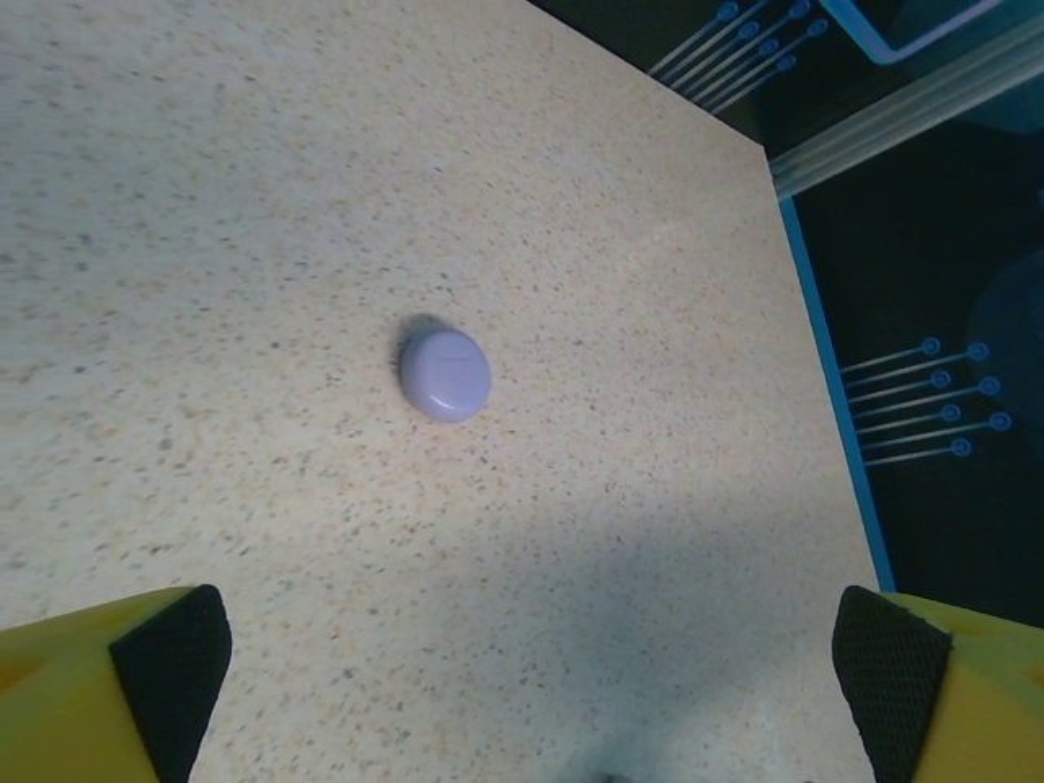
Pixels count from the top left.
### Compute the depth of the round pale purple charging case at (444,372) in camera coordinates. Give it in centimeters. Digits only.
31.4

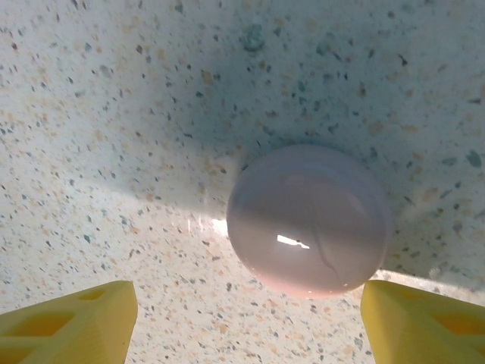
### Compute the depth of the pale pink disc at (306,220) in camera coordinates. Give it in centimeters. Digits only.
8.6

